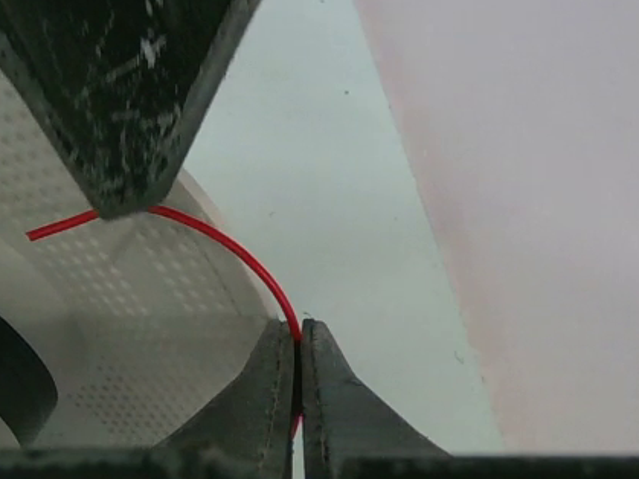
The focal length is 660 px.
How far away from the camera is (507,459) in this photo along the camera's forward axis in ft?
0.112

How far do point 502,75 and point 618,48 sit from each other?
0.317 ft

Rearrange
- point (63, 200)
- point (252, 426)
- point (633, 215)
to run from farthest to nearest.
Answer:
point (633, 215) > point (63, 200) > point (252, 426)

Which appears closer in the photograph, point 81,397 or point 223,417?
point 223,417

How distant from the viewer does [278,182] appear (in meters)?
0.472

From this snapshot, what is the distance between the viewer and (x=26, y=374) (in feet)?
0.562

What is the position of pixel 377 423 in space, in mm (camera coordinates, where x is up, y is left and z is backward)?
(-24, -8, -87)

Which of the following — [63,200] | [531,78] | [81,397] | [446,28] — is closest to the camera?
[63,200]

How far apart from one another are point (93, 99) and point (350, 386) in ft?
0.195

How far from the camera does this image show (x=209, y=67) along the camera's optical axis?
0.333ft

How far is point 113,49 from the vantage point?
0.097 m

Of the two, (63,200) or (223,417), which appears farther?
(63,200)

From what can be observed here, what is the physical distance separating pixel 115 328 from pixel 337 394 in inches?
3.78

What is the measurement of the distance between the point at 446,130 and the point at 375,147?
7.8 centimetres

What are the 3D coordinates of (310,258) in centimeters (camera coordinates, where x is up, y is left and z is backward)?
(-1.4, 0.7, -46.8)

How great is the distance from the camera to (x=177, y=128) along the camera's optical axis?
0.106 m

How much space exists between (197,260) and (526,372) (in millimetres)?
493

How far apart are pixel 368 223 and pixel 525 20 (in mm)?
226

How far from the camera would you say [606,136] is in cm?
53.6

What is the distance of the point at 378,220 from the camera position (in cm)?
55.2

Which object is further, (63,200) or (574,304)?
(574,304)

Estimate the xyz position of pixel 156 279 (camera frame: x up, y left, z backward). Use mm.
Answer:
(-10, 40, -161)

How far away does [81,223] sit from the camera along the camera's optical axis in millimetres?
152
